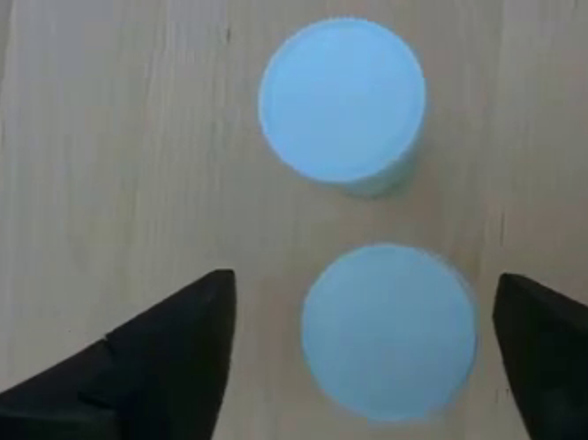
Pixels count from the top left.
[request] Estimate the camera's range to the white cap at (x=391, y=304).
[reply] Its depth is about 8.6cm.
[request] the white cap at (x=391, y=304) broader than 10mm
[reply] yes
